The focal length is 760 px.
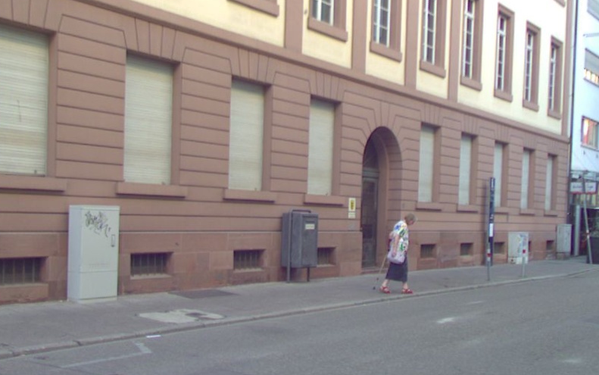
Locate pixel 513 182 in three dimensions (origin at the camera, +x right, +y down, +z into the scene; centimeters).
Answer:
(748, -15, 2724)

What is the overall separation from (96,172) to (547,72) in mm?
22506

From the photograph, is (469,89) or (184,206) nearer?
(184,206)

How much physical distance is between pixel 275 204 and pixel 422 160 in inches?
289

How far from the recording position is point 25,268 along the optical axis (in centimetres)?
1100

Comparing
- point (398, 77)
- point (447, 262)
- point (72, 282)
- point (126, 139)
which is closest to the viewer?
point (72, 282)

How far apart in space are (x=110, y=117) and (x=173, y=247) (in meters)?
2.54

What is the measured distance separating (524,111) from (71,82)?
20.2 meters

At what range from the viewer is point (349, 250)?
1827 cm

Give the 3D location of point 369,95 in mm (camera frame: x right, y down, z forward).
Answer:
(1698, -2193, 18995)

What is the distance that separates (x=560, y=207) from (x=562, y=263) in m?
4.51

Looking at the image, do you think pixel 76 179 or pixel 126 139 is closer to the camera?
pixel 76 179

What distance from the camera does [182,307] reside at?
11936mm

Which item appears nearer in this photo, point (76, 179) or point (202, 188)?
point (76, 179)

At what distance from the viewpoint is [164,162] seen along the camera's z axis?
13.6m

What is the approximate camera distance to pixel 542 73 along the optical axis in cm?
2958

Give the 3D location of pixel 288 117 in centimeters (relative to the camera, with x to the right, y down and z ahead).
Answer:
(-25, -145, 1626)

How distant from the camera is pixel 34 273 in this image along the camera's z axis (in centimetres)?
1114

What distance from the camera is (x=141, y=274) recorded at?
13.0m

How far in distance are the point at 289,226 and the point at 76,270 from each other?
5.58m

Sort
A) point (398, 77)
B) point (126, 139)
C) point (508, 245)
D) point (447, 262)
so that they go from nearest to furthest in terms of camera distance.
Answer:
point (126, 139), point (398, 77), point (447, 262), point (508, 245)

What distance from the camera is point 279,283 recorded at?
51.8 feet

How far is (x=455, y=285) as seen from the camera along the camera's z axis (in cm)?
1805
